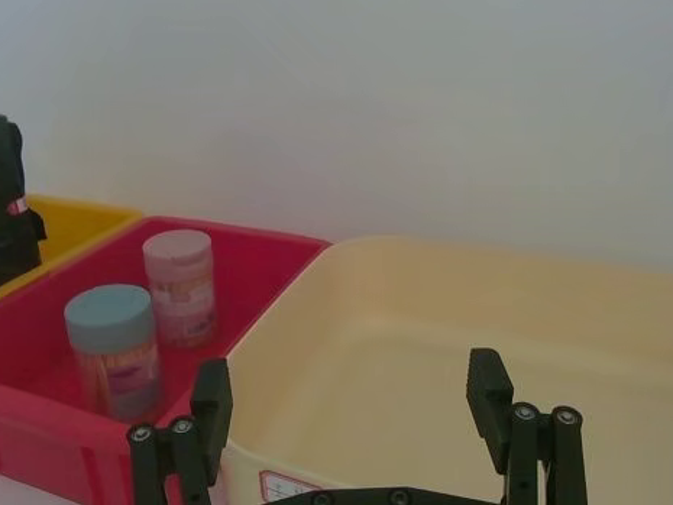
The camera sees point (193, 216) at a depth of 0.571m.
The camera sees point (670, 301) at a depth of 0.389m.
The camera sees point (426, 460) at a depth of 0.333m.
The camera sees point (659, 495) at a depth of 0.311m.
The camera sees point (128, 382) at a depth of 0.333m.
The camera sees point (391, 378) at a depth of 0.401m.
